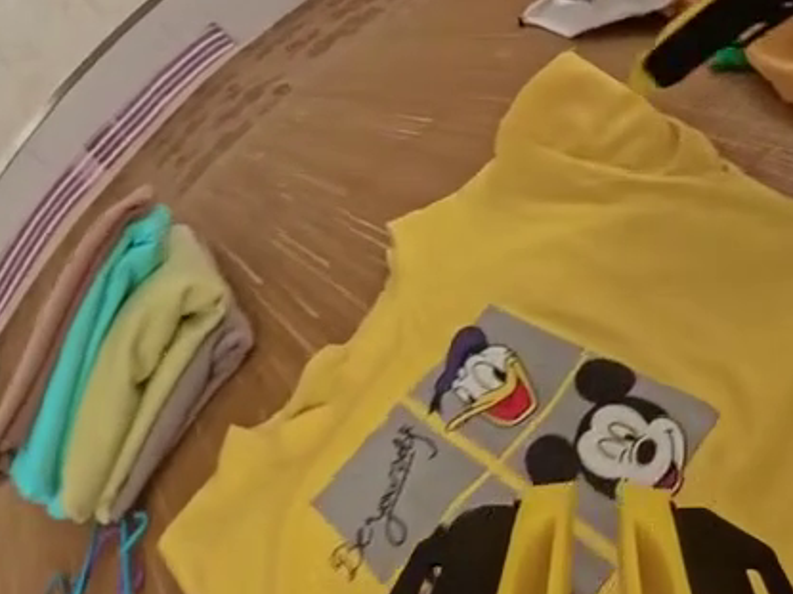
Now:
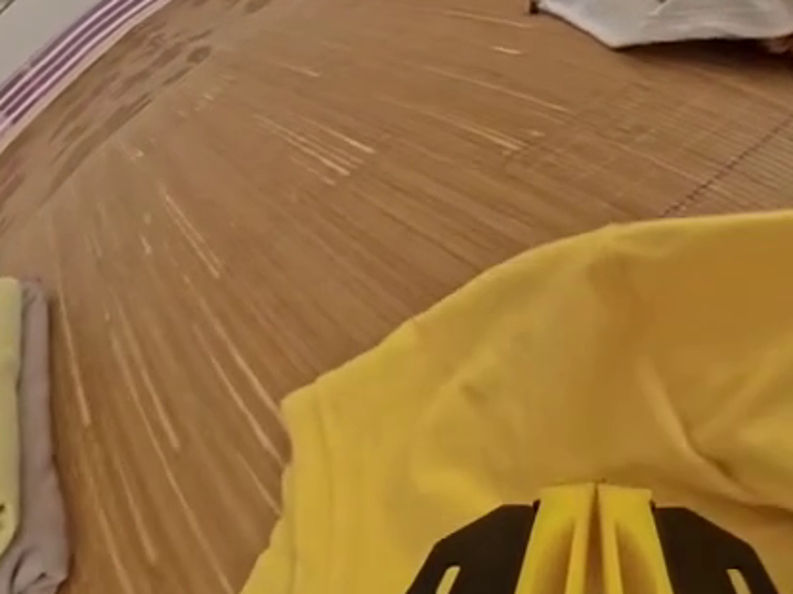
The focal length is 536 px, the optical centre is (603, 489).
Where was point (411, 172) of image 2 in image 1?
[454, 127]
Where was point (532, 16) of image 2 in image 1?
[519, 28]
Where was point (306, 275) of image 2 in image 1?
[399, 184]
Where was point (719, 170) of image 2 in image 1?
[624, 88]
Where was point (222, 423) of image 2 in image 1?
[357, 253]
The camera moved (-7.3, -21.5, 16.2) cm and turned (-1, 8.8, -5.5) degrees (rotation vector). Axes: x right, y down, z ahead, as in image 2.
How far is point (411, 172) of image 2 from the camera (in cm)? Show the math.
Same point in image 1: (454, 127)
Lens distortion: too large to triangulate
Depth ≈ 29.4 cm
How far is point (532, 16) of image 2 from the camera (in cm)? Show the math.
Same point in image 1: (519, 28)
Lens distortion: too large to triangulate
Depth ≈ 37.5 cm
